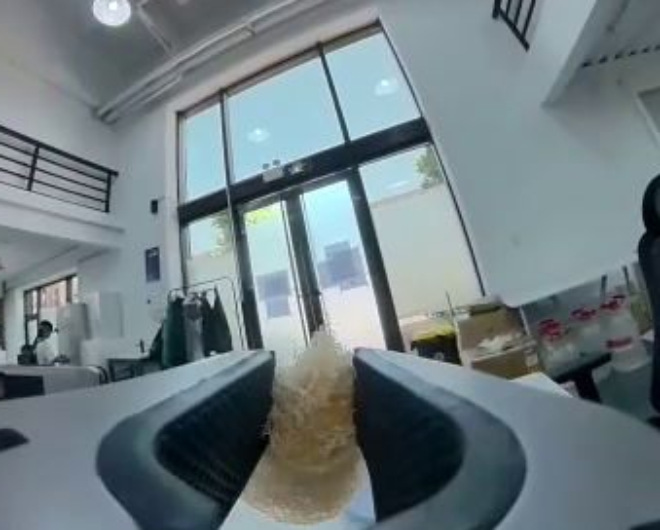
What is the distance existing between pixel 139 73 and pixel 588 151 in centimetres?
617.2

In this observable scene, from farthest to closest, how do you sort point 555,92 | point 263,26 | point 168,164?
1. point 168,164
2. point 263,26
3. point 555,92

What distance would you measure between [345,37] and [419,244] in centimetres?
290.9

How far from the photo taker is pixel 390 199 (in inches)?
118.61

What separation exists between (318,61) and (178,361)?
409.8 centimetres

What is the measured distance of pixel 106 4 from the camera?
208.3 centimetres

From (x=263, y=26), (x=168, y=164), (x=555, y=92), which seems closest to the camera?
(x=555, y=92)

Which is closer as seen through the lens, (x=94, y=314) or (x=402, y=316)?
(x=402, y=316)

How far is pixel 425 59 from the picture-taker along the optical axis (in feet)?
8.729

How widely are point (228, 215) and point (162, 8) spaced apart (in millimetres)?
3307

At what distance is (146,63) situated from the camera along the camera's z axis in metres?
3.580

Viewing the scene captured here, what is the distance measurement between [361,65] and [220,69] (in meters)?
1.981

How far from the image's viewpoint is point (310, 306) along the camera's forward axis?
10.429ft

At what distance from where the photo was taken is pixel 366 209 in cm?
306.7

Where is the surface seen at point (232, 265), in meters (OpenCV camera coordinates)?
(-1.164, 0.033, 3.453)

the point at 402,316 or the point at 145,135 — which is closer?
the point at 402,316

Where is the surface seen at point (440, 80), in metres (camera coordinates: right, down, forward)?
(1.202, -1.879, 2.602)

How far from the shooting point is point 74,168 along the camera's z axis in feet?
10.546

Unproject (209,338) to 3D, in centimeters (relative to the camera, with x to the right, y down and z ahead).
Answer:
(-127.4, 81.2, 304.8)

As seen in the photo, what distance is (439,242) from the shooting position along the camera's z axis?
2.833 metres

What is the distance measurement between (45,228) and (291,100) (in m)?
3.588

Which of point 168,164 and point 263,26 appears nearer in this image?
point 263,26

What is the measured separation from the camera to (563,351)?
5.286ft
